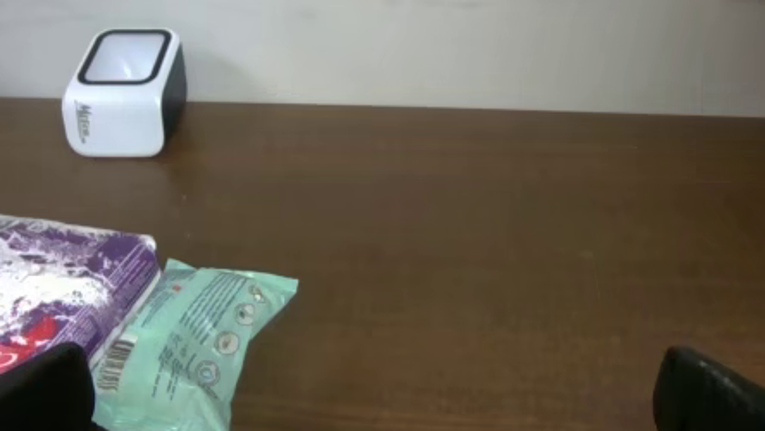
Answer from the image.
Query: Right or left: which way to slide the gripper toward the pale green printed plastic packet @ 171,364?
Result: left
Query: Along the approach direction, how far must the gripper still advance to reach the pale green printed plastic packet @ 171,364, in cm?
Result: about 12.6 cm
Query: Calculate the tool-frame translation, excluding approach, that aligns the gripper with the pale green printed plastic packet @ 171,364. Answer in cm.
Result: left: 9.2 cm, down: 11.9 cm
